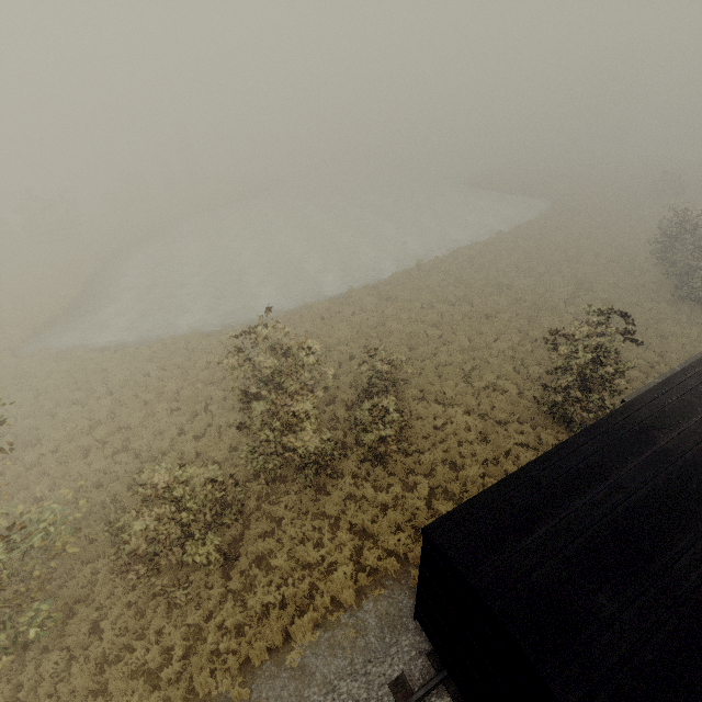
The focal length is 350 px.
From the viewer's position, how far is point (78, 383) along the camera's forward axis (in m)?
18.0

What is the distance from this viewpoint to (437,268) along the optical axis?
27.4 meters

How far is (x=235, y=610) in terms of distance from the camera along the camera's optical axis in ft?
30.7

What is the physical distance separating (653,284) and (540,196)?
92.5 ft

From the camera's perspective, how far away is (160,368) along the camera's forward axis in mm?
18953

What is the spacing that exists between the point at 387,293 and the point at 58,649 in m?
21.4

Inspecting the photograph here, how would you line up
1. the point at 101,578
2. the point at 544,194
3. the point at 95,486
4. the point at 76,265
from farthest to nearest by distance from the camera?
the point at 544,194
the point at 76,265
the point at 95,486
the point at 101,578

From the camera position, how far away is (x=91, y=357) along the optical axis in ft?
65.6

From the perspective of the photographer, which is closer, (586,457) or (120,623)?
(586,457)

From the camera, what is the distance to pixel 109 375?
17516 mm

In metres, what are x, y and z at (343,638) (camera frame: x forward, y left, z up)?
(8.51, 0.17, -6.98)

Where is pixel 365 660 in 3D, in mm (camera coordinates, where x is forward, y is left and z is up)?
(8109, -342, -7159)

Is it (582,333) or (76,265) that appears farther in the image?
(76,265)

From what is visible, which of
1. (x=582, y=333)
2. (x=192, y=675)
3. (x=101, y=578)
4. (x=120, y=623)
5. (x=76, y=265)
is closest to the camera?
(x=192, y=675)

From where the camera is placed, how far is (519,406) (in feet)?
47.3

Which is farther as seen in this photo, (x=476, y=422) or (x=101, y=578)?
(x=476, y=422)

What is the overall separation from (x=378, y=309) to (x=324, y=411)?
30.0 ft
